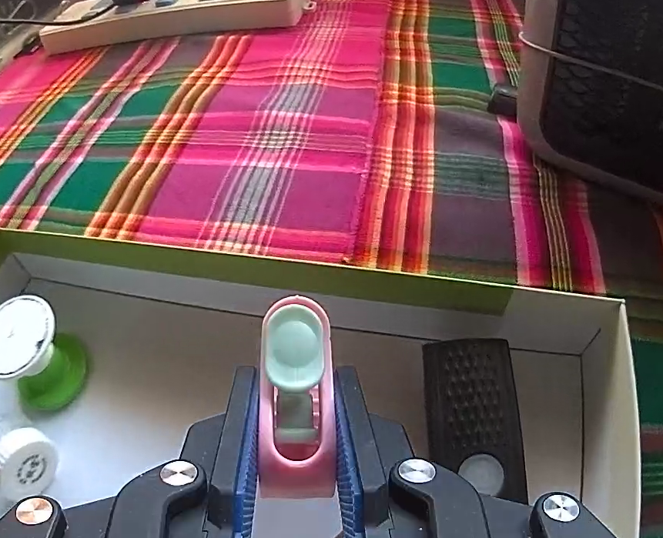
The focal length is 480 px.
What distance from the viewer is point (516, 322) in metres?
0.141

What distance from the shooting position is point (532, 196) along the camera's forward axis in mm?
202

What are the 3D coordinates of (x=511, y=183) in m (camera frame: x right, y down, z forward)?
(0.084, -0.039, 0.207)

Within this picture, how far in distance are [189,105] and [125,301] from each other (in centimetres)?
14.0

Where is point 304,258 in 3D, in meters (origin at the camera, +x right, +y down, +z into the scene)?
(-0.011, -0.004, 0.188)

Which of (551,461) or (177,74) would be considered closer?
(551,461)

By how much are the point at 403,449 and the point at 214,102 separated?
0.234 meters

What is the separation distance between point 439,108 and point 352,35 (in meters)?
0.111

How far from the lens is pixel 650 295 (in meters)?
0.166

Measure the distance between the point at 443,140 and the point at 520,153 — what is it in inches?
1.57

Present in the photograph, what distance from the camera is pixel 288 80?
0.895 ft

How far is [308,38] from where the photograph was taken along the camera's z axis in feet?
1.017

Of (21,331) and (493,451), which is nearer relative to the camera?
(493,451)

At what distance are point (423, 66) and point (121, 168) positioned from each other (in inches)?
7.54

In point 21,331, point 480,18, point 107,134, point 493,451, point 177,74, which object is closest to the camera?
point 493,451

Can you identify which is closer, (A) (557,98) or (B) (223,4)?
(A) (557,98)

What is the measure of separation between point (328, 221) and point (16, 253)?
138 mm

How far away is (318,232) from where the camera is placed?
195mm

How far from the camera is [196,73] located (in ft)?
0.949

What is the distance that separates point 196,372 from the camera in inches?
6.26

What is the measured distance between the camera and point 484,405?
12.3 centimetres

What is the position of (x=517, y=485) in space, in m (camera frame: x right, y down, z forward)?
(0.050, 0.056, 0.109)

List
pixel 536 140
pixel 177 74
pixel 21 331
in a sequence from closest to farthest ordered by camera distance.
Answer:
pixel 21 331, pixel 536 140, pixel 177 74
